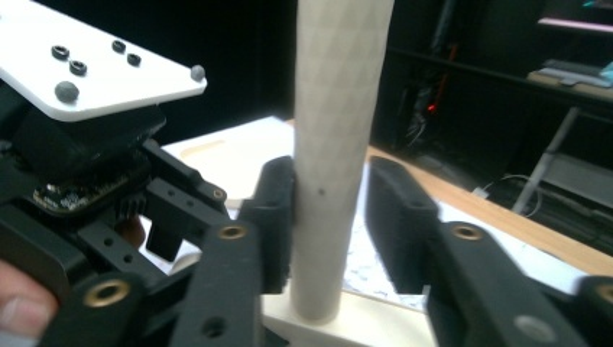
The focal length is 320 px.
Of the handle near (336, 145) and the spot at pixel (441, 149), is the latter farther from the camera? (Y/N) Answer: Y
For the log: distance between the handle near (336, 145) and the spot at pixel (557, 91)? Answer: 1096 millimetres
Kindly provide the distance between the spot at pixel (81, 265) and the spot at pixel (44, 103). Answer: 55 millimetres
